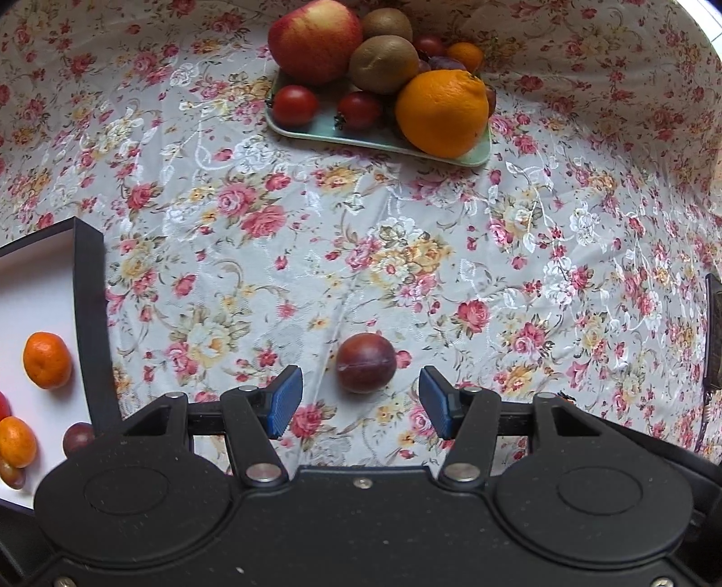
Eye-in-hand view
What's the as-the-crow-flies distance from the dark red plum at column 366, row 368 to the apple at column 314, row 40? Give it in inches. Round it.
Roughly 9 in.
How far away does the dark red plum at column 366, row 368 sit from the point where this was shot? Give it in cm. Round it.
It's 19 cm away.
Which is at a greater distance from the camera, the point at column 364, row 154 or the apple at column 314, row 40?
The point at column 364, row 154 is the farther one.
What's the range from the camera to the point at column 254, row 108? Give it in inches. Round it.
The point at column 254, row 108 sits about 9 in away.
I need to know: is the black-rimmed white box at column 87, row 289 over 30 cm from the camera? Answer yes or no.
No.
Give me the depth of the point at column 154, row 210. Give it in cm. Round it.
It's roughly 21 cm from the lens.
